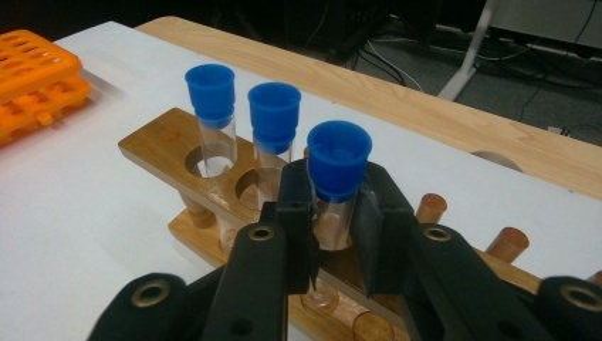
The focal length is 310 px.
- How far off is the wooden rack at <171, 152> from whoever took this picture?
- The wooden rack at <171, 152> has a depth from the camera of 13.7 centimetres.
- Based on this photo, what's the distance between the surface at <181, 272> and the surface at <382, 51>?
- The straight-line distance between the surface at <181, 272> and the surface at <382, 51> is 175.7 centimetres.
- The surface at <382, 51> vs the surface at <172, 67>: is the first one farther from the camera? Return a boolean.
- True
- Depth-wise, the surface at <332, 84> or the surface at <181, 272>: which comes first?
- Weighing the surface at <332, 84> against the surface at <181, 272> for camera distance, the nearer is the surface at <181, 272>.
